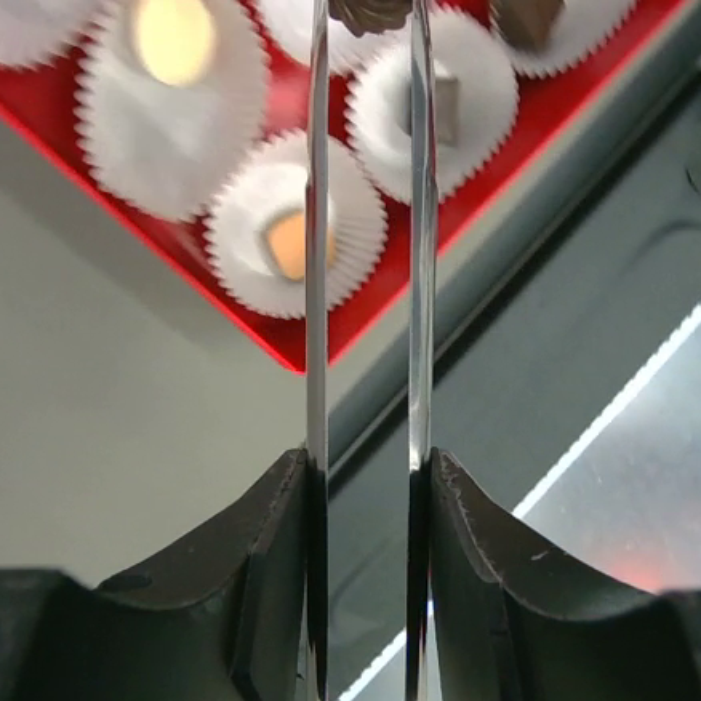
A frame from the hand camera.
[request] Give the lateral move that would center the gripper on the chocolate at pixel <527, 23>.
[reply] 6.8 centimetres right.
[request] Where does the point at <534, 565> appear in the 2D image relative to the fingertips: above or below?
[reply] Below.
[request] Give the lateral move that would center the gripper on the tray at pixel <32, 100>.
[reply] 11.5 centimetres left.
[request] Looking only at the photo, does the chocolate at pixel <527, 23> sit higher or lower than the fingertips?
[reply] Higher.
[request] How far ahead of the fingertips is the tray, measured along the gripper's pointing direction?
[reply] Approximately 12.7 centimetres.
